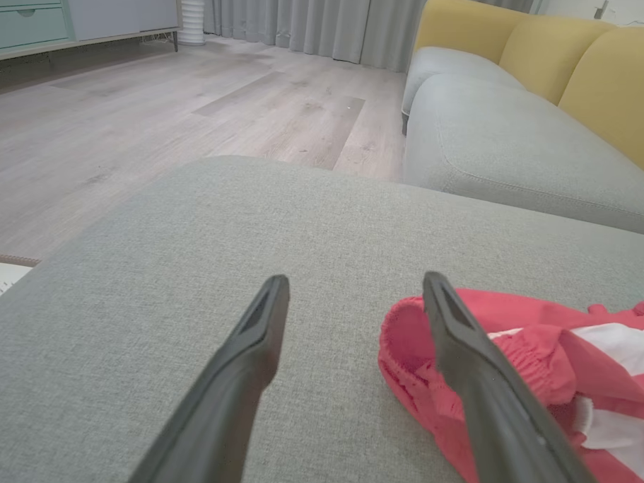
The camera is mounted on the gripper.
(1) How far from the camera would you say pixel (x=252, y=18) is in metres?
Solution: 3.4 meters
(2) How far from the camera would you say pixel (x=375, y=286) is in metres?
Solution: 0.3 meters
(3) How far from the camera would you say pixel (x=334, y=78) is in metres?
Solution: 2.7 meters
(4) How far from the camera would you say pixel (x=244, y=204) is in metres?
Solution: 0.4 meters
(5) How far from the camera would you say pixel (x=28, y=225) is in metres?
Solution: 0.9 meters
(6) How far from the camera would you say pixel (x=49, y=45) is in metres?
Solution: 1.7 meters
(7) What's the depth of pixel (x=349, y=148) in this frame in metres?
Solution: 1.6 meters
